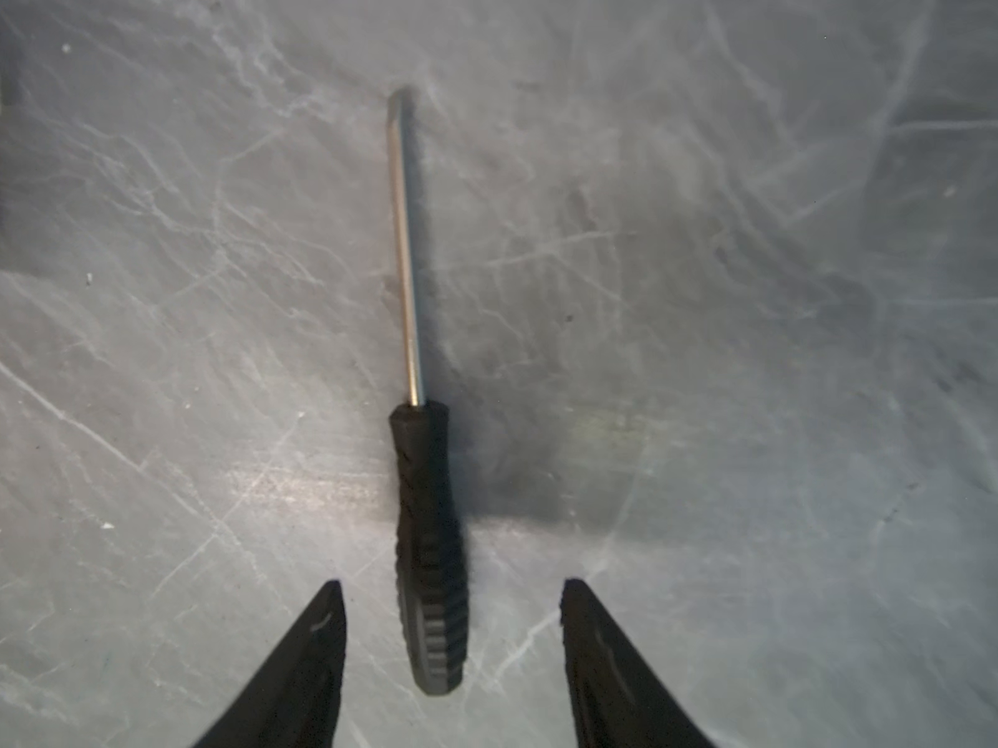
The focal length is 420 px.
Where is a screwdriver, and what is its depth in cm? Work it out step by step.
Pixel: (432, 572)
Endpoints: (397, 91), (440, 694)
Apparent size = √((440 − 397)² + (694 − 91)²) = 605 px
Physical size ≈ 14.7 cm
Distance from the camera = focal length × physical size ÷ apparent size = 420 × 14.7 ÷ 605 = 10.2 cm
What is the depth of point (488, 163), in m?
0.10
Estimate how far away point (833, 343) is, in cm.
10.7
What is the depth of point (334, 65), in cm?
10.1
